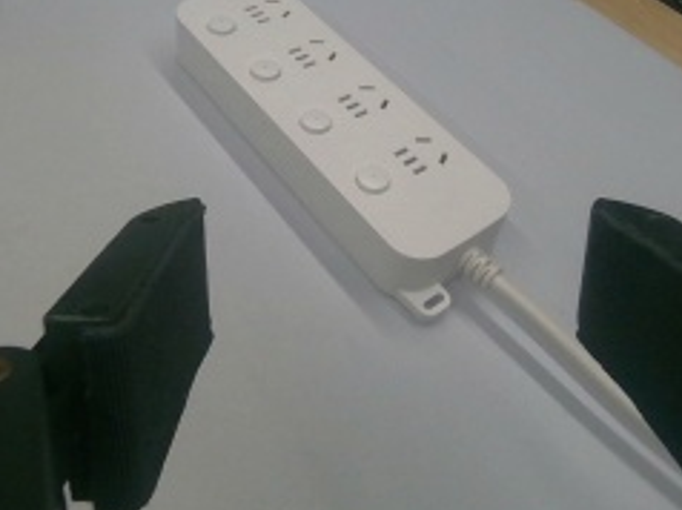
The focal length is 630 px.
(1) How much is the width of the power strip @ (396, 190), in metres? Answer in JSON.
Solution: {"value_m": 0.075}
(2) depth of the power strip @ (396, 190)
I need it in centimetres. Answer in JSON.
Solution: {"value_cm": 26.8}
